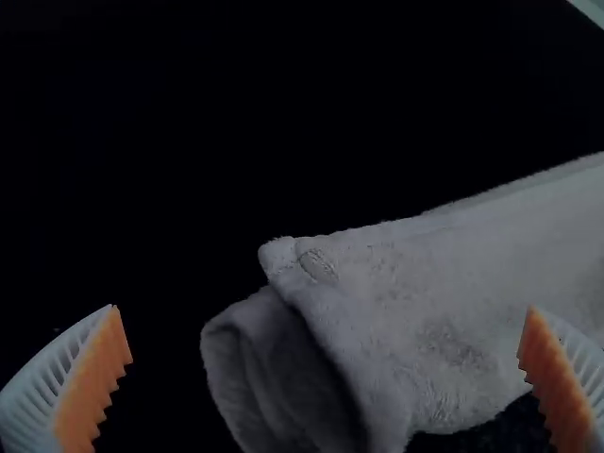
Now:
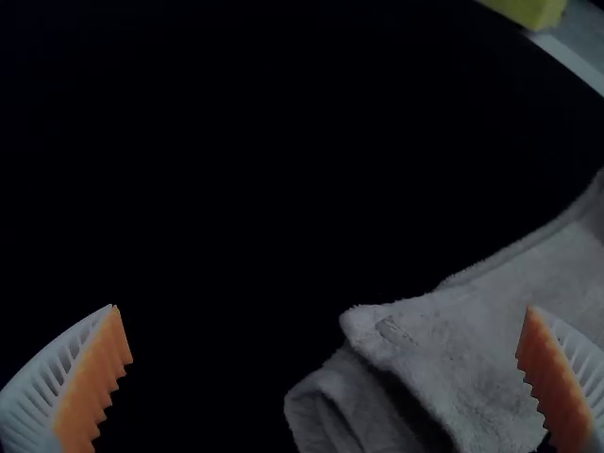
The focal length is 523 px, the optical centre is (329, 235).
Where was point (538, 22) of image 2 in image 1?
out of view
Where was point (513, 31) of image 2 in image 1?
out of view
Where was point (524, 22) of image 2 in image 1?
out of view
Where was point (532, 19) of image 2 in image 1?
out of view
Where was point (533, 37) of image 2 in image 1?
out of view
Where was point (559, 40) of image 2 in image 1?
out of view
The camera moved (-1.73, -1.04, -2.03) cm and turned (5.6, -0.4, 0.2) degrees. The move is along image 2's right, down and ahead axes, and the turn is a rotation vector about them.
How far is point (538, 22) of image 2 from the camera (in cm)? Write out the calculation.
Match in image 1: out of view, so can't triangulate
Depth by eye ≈ 67.8 cm
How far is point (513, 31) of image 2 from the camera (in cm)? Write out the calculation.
Match in image 1: out of view, so can't triangulate
Depth by eye ≈ 66.6 cm
